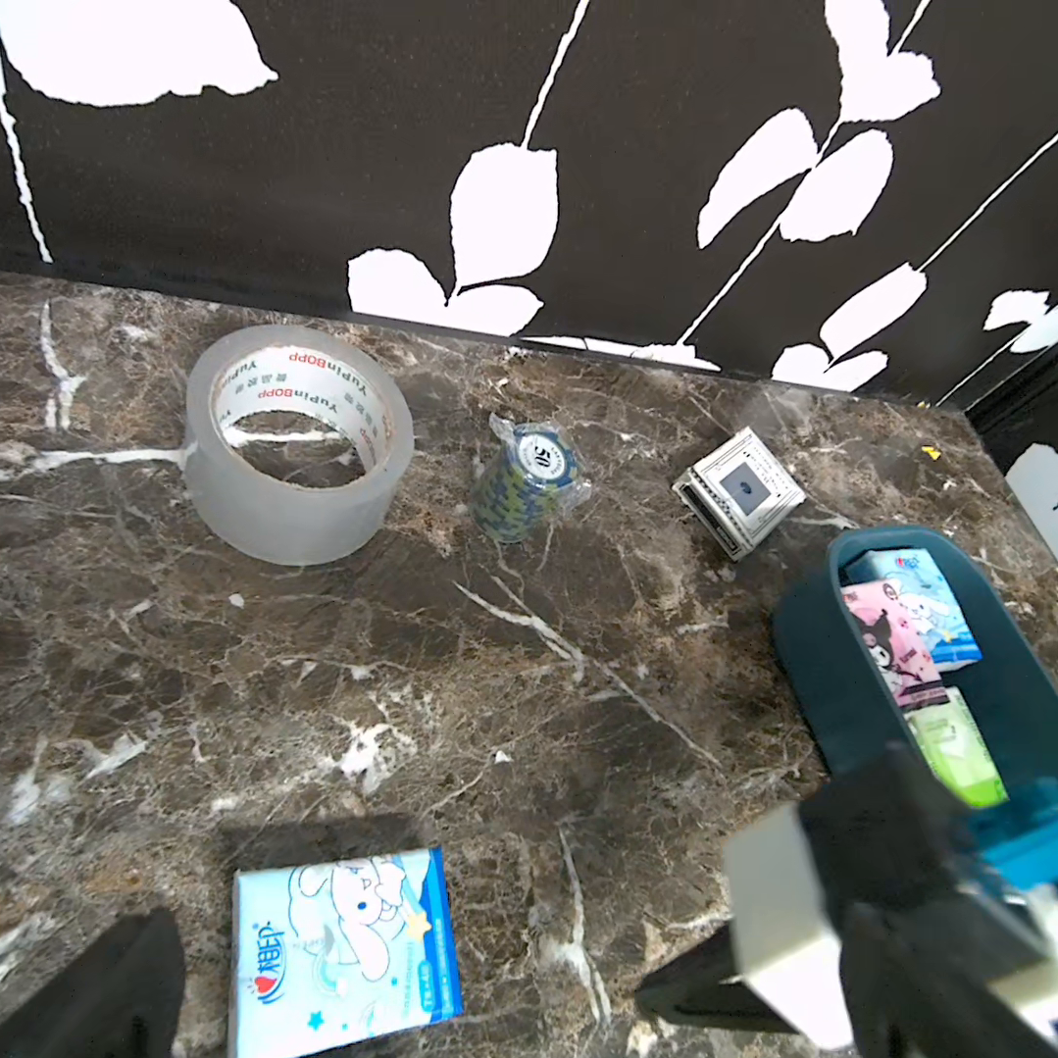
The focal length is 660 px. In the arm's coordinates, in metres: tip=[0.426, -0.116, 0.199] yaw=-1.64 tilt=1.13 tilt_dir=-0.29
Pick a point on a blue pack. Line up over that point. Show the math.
Blue pack: at (347, 933)
Where the gripper would land: (326, 1009)
Error right in the image: about 0.004 m
Error up in the image: about 0.020 m
Image right, in the arm's axes = (cos(yaw), sin(yaw)) = (cos(-1.64), sin(-1.64)) = (-0.069, -0.998)
Image up, in the arm's axes = (-sin(yaw), cos(yaw)) = (0.998, -0.069)
Move = error right * image right + error up * image up = 0.004 * (-0.069, -0.998) + 0.020 * (0.998, -0.069) = (0.020, -0.005) m
New position = tip + move = (0.426, -0.116) + (0.020, -0.005) = (0.446, -0.121) m
Length of the move = sqrt(0.020^2 + (-0.005)^2) = 0.021 m
Lined up already (within 0.02 m)? 0.021 >= 0.02, so no
